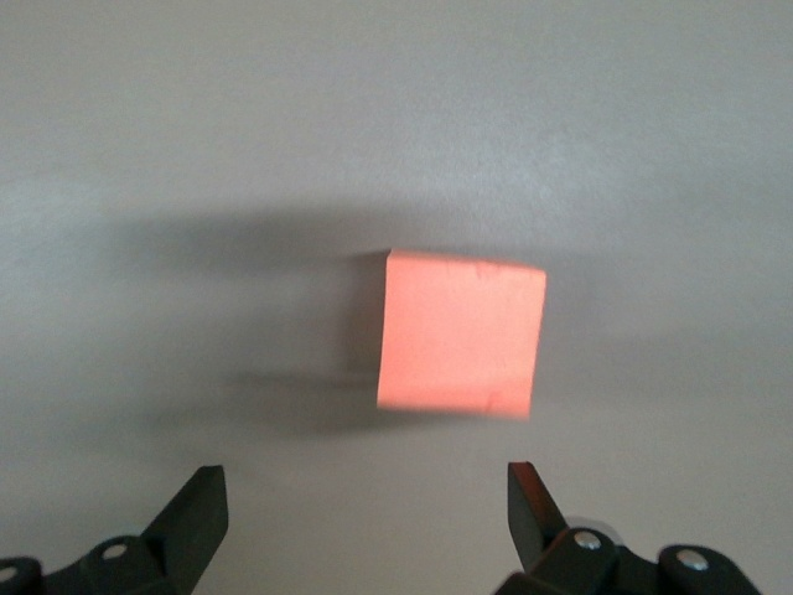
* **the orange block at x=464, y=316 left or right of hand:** Right
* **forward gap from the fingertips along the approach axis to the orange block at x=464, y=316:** 4.1 cm
